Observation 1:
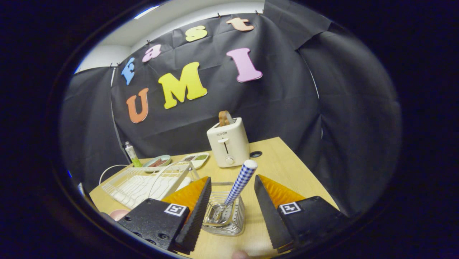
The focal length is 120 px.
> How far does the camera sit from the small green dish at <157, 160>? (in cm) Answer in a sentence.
It's roughly 59.1 centimeters from the lens.
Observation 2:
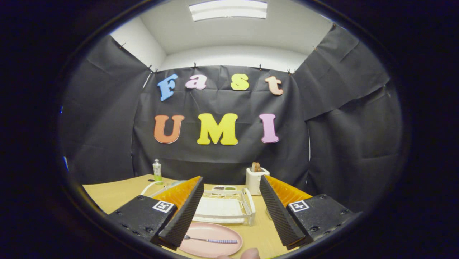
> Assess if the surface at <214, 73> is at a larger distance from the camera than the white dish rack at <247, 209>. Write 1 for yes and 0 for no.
1
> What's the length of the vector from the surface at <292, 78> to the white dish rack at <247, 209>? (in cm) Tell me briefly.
147.4 centimeters or so.
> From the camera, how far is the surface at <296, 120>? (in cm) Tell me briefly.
Depth: 99.4 centimeters.
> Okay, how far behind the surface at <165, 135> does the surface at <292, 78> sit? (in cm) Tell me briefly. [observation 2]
Approximately 21.5 centimeters.
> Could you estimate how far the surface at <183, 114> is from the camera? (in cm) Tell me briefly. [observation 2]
Maybe 95.0 centimeters.
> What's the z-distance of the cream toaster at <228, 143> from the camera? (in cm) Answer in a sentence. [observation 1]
The cream toaster at <228, 143> sits about 35.4 centimeters away.
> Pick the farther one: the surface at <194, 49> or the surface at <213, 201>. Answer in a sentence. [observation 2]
The more distant is the surface at <194, 49>.
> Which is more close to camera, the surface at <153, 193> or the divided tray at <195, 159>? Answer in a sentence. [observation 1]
The nearer one is the surface at <153, 193>.
